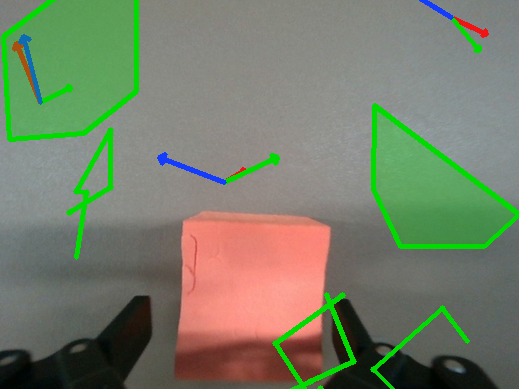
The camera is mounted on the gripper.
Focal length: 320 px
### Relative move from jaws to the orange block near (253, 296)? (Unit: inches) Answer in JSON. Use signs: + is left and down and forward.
{"left_in": -0.3, "down_in": -1.2, "forward_in": -1.7}

